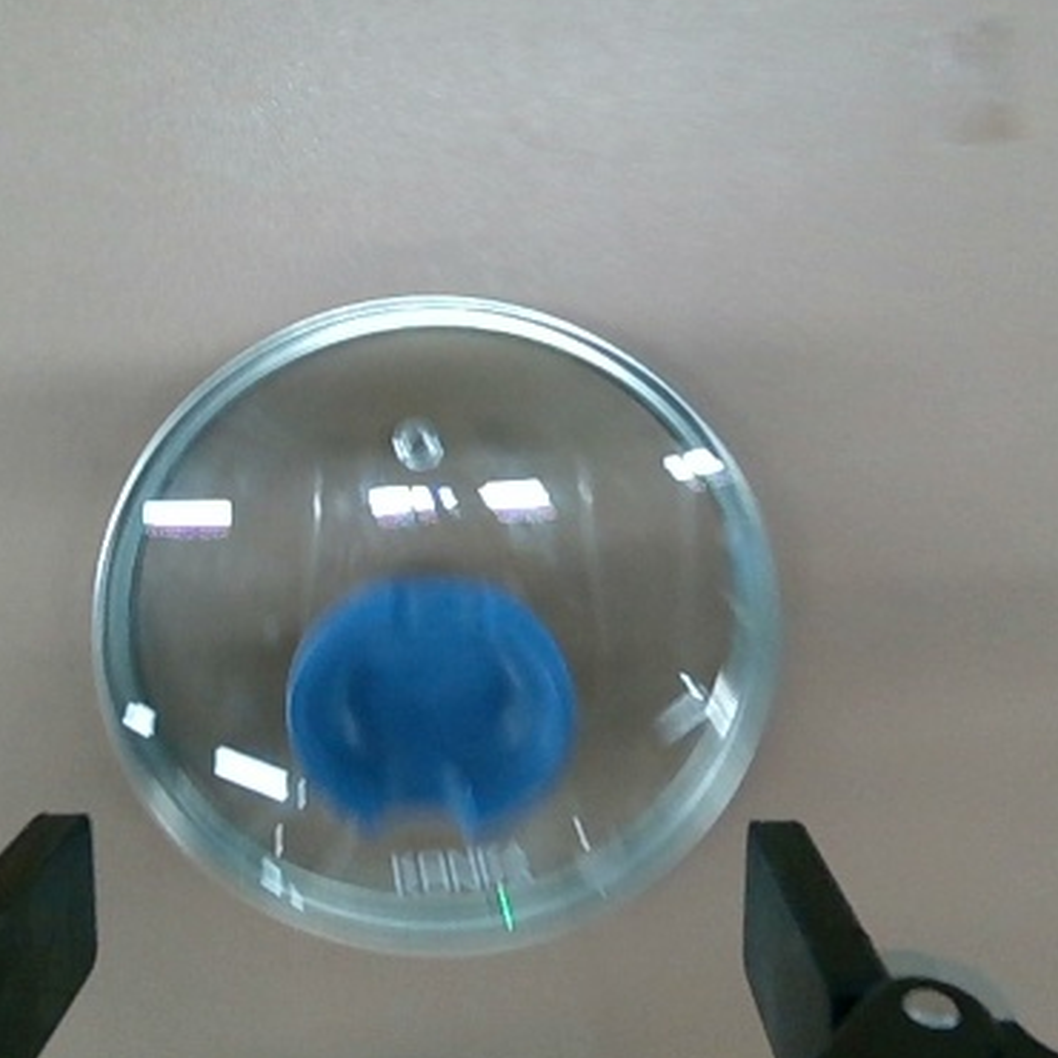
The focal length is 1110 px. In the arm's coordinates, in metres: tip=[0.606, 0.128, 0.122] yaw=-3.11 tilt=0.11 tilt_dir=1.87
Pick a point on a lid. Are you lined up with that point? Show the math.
Lid: at (433, 478)
Spot straight below the gripper: (438, 614)
Error right in the image ≈ -0.001 m
Error up in the image ≈ 0.024 m
Image right, in the arm's axes = (cos(yaw), sin(yaw)) = (cos(-3.11), sin(-3.11)) = (-1.000, -0.032)
Image up, in the arm's axes = (-sin(yaw), cos(yaw)) = (0.032, -1.000)
Move = error right × image right + error up × image up = -0.001 × (-1.000, -0.032) + 0.024 × (0.032, -1.000) = (0.002, -0.024) m
Target = tip + move = (0.606, 0.128) + (0.002, -0.024) = (0.608, 0.104) m
Length of the move = √(0.002² + (-0.024)²) = 0.024 m
Lined up (within 0.02 m)? 0.024 ≥ 0.02, so no
